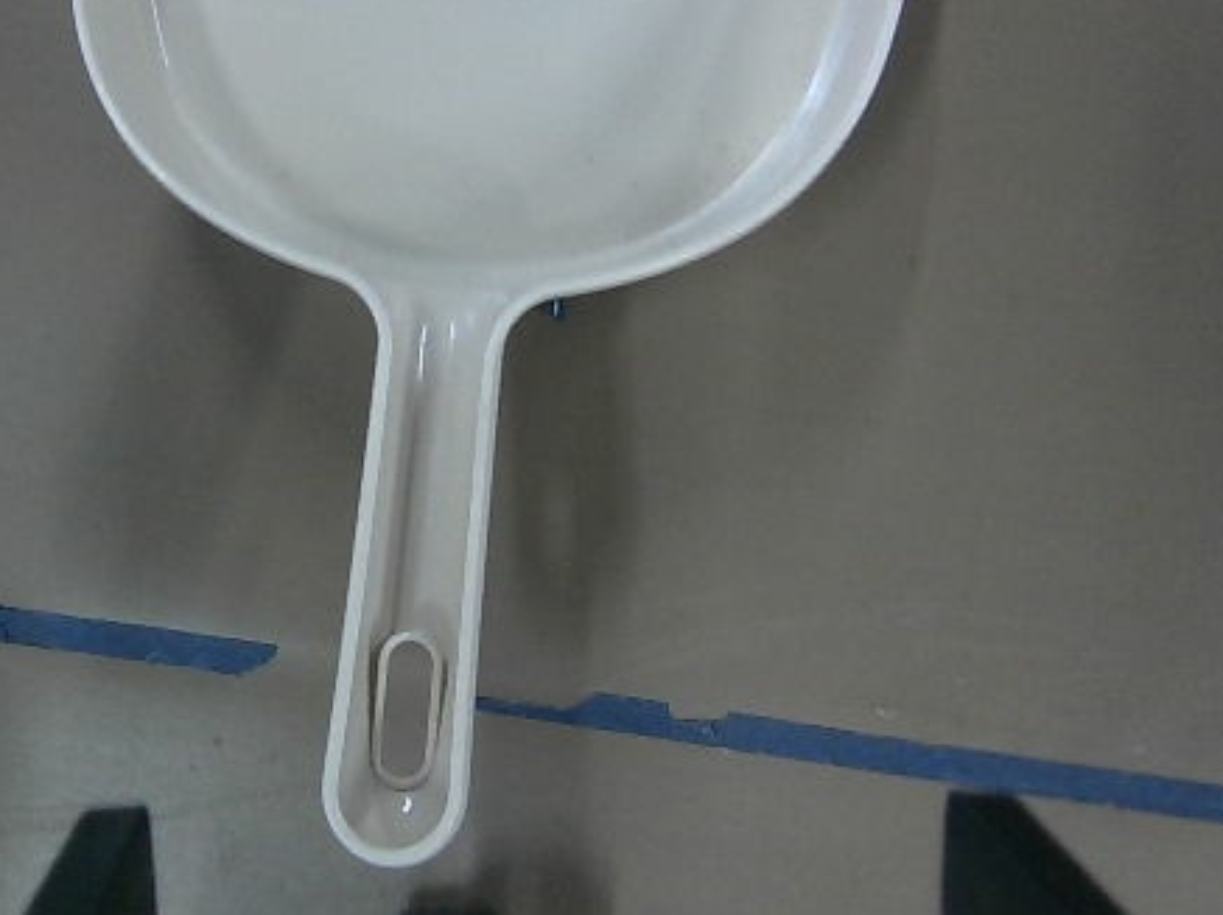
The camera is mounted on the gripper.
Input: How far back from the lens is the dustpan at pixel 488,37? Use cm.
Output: 37.8cm
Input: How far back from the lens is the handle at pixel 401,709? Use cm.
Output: 29.0cm
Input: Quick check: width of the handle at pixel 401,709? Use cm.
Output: 2.9cm
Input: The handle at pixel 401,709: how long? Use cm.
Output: 12.8cm
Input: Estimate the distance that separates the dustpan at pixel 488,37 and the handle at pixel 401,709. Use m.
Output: 0.194m
